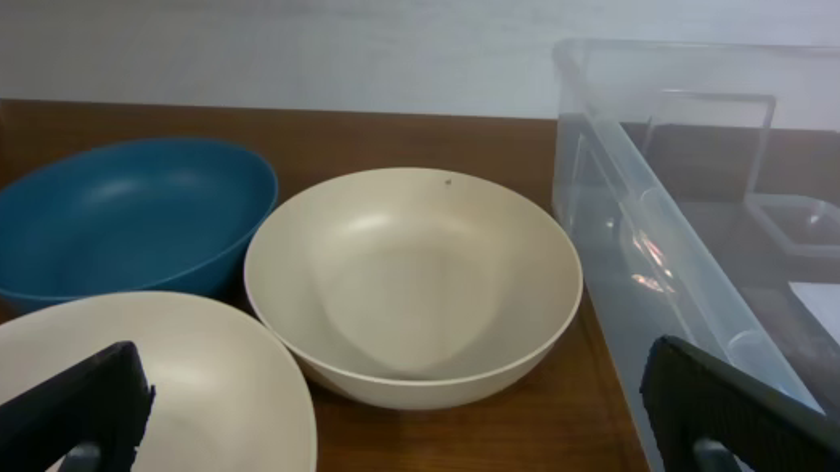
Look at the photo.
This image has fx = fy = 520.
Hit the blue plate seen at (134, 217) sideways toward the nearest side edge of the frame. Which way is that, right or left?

left

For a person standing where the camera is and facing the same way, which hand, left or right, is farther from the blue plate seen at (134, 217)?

right

